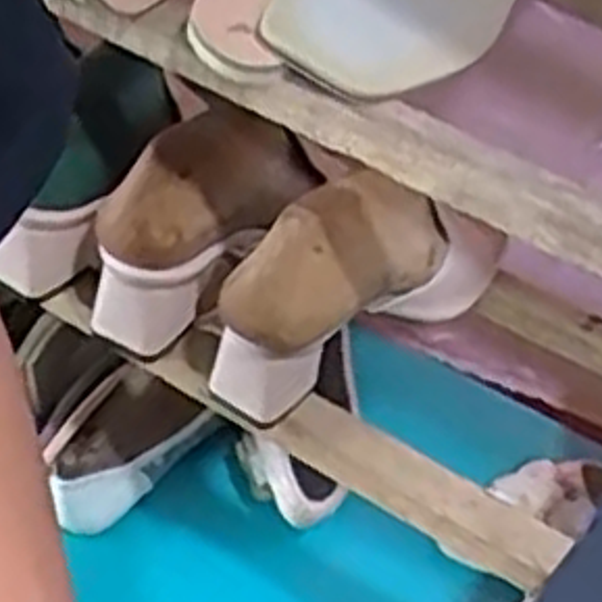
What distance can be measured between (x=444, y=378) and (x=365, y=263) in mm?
404

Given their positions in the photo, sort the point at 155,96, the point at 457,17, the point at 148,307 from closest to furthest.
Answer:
the point at 457,17 < the point at 148,307 < the point at 155,96

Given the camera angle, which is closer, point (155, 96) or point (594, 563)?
point (594, 563)

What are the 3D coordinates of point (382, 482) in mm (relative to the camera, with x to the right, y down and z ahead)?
(44, 99, 682)

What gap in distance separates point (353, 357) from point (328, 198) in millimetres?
403

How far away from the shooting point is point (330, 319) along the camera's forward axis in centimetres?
64.6

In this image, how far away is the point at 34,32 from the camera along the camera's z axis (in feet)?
1.409

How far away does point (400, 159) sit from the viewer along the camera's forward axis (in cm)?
55.4

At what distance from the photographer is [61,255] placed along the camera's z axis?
736mm

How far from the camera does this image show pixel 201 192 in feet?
2.221

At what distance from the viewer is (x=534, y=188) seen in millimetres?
535

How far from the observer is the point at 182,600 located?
0.886 meters

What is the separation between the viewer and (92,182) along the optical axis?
0.725 m

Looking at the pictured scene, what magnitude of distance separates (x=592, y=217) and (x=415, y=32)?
5.32 inches

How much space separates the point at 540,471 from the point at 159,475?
0.926 feet

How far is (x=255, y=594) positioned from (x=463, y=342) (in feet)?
1.224

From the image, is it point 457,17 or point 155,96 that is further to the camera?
point 155,96

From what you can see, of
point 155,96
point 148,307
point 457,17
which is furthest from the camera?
point 155,96

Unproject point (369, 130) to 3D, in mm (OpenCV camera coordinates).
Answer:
(30, -75, 556)

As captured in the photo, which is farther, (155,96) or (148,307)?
(155,96)

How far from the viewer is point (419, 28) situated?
0.602 m

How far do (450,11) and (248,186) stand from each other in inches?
6.02

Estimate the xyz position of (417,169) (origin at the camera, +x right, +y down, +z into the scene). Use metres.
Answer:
(0.051, -0.057, 0.551)
